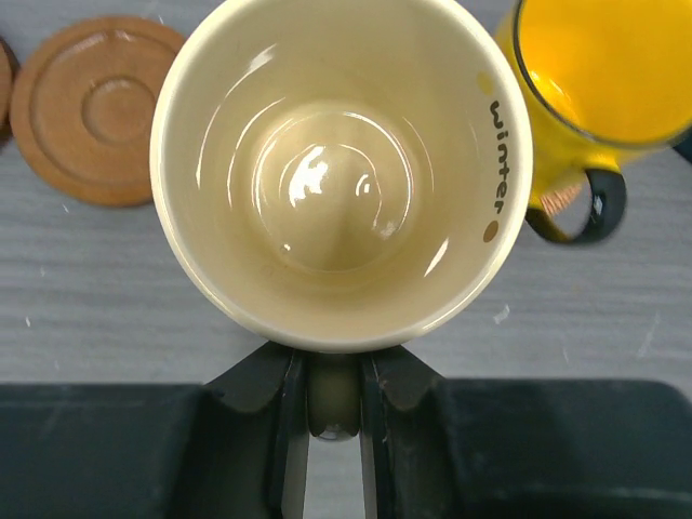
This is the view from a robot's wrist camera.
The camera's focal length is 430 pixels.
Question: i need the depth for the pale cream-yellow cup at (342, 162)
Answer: 135 mm

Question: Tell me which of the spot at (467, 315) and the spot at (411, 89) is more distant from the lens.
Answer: the spot at (467, 315)

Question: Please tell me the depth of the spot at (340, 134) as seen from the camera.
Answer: 134 mm

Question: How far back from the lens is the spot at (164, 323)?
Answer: 227 mm

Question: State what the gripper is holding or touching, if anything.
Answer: The gripper is holding the cream mug by its handle.

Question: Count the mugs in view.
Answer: two

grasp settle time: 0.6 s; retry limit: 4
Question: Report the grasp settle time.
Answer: 0.6 s

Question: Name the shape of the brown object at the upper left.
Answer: round, like a disc

